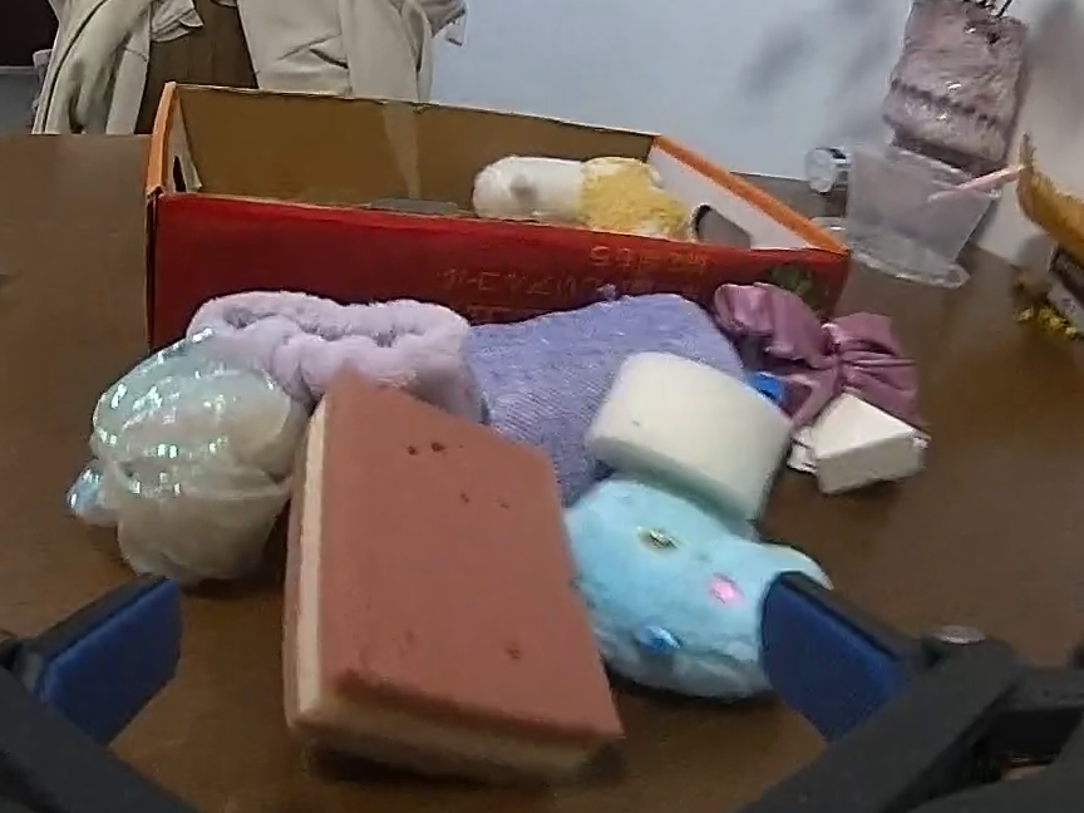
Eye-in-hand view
depth of the red cardboard box
(in inches) A rough figure will do.
15
depth of the pink-brown sponge
(in inches) A rough figure will do.
8
depth of the white sponge block
(in inches) A rough figure will do.
10
depth of the light blue plush toy
(in inches) A rough figure will do.
9
How long is the white sponge block from one end to the other? (in inches) A rough figure will do.
2
Before the grasp: does the white sponge block fit within a 0.7 inches grip aperture? Write 1 for yes and 0 for no.
0
